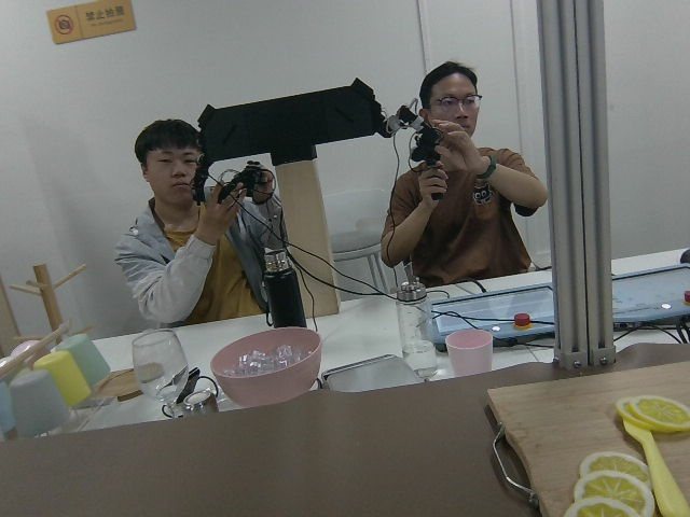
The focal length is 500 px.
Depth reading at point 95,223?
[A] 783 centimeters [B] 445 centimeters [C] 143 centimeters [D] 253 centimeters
[D] 253 centimeters

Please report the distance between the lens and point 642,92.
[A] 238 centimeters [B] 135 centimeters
[A] 238 centimeters

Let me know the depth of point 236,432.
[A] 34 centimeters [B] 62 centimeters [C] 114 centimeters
[B] 62 centimeters

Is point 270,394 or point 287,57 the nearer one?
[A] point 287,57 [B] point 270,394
[B] point 270,394

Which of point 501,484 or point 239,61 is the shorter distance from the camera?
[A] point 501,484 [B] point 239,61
[A] point 501,484

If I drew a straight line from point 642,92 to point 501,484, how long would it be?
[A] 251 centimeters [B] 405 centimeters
[A] 251 centimeters

